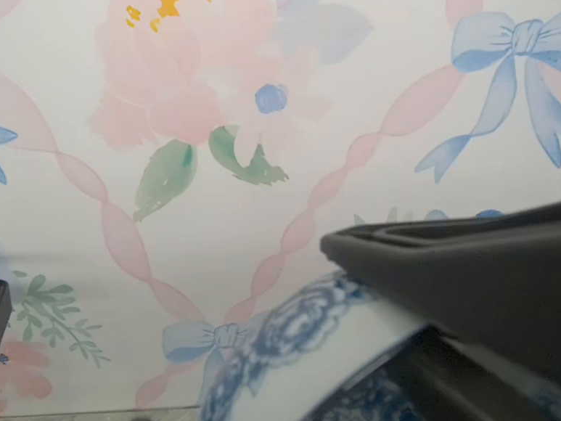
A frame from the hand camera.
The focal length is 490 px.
farther from lens, the spot at (207,223) or the spot at (459,385): The spot at (207,223)
the spot at (71,406) distance from lens: 0.542m
the spot at (144,324) camera depth: 0.522m
direct distance the spot at (2,6)–the spot at (144,324): 0.325m
dist the spot at (459,385) to the spot at (71,406): 0.562m
closer to viewer the spot at (474,150) vs the spot at (2,6): The spot at (2,6)
